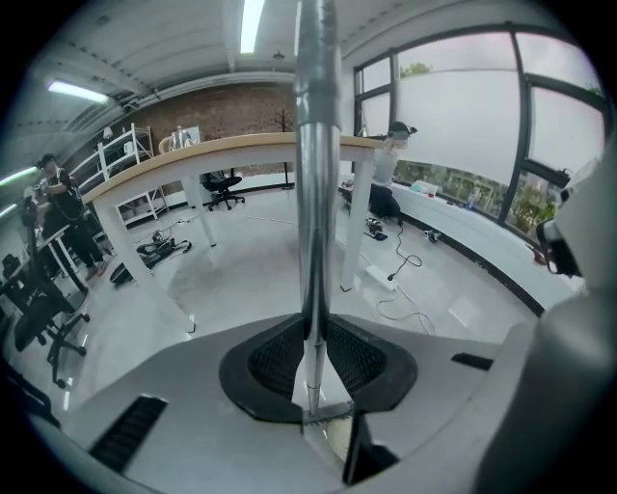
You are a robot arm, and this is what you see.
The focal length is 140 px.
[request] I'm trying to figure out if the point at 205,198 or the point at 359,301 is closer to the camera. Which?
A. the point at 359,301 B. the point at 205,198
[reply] A. the point at 359,301
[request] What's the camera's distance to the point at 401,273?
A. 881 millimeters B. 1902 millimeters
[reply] A. 881 millimeters
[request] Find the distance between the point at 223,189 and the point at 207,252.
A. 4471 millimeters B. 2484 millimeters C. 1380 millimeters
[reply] C. 1380 millimeters
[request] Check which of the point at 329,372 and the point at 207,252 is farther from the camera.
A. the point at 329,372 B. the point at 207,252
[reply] B. the point at 207,252
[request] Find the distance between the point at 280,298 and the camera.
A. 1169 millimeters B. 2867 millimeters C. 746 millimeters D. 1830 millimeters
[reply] C. 746 millimeters
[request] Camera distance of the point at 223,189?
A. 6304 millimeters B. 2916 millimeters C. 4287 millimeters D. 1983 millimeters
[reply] D. 1983 millimeters
